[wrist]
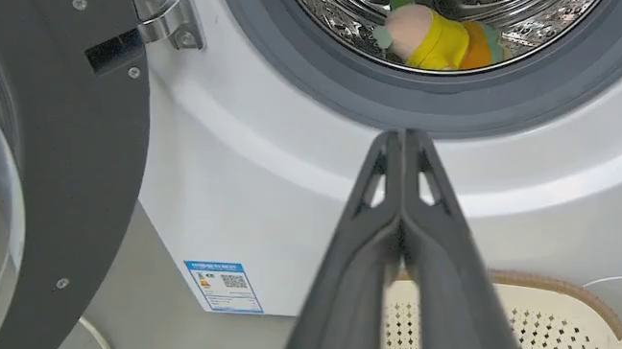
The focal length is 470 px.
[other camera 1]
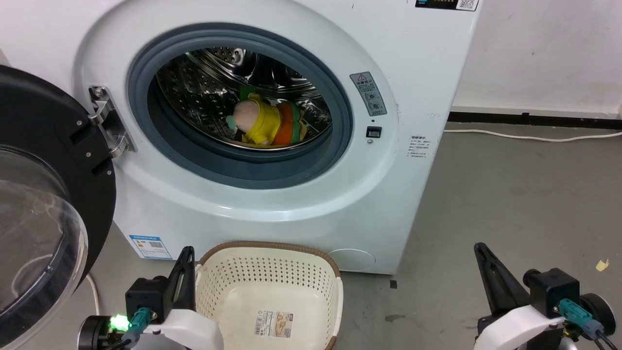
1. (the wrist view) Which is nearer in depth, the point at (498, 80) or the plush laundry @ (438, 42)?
the point at (498, 80)
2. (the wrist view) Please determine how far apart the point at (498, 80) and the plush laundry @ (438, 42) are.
12.6cm
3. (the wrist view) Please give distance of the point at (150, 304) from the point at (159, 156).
33.3cm
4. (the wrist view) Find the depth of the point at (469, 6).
64.6cm
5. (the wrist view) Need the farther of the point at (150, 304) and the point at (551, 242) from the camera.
the point at (150, 304)
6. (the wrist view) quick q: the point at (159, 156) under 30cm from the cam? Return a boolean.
false
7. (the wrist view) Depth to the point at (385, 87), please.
44.2cm
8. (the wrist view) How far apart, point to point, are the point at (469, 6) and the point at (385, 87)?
30.4cm
